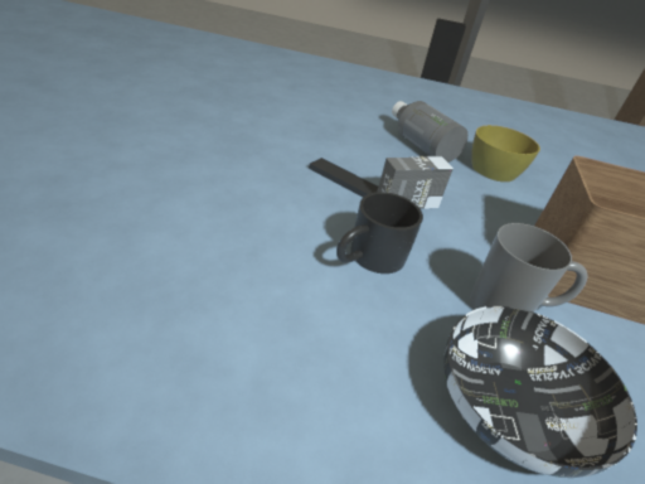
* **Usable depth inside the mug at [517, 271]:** 8.8cm
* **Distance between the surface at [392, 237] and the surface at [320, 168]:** 22.9cm
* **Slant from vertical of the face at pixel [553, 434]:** 90 degrees
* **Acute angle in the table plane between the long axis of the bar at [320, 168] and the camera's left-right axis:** 38 degrees
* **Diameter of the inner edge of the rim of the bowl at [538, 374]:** 14.9cm
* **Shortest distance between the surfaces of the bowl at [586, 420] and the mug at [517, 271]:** 1.2cm
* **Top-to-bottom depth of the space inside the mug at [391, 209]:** 6.5cm
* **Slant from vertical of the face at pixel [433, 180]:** 0 degrees
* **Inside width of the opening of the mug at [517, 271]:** 7.0cm
